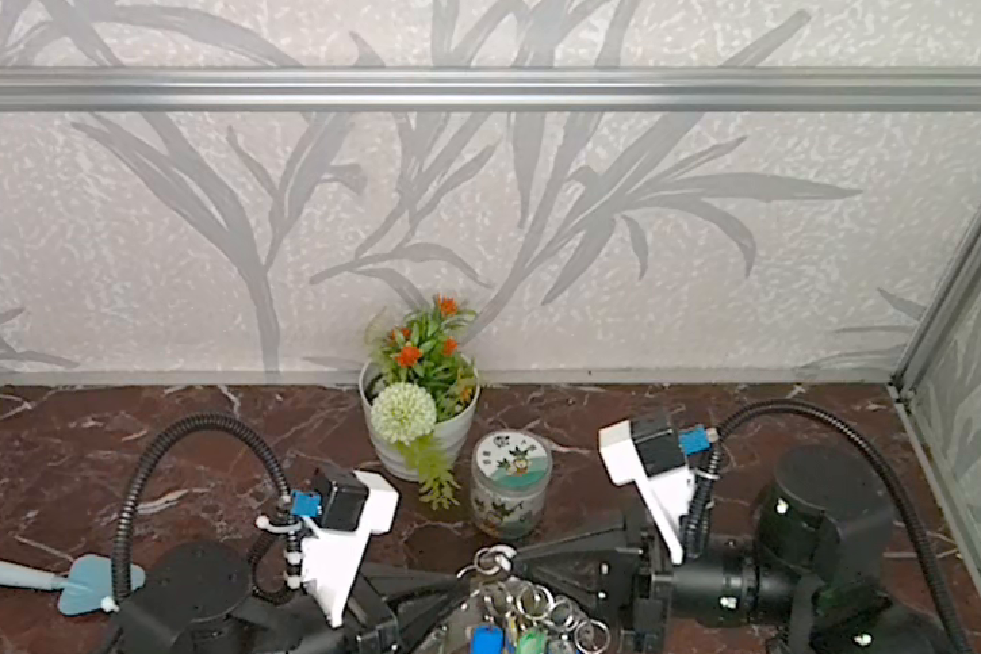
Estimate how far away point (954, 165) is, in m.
1.066
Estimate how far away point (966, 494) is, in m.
1.186
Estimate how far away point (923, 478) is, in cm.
116.4
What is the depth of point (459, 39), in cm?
95.8
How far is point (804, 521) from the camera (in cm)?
58.3
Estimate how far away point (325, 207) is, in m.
1.100
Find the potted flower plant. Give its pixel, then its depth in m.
(418, 383), 1.026 m
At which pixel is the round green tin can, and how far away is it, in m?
(510, 466), 1.040 m
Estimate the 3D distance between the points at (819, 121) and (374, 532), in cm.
73.5
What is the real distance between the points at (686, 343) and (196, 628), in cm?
89.9
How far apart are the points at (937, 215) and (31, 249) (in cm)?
102.4
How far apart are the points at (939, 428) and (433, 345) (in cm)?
67.3
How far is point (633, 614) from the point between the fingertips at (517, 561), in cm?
9.1
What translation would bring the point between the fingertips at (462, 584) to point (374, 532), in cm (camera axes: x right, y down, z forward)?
-5.8, -4.0, -7.4
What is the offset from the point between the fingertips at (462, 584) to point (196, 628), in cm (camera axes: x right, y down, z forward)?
-15.3, 0.8, -14.1
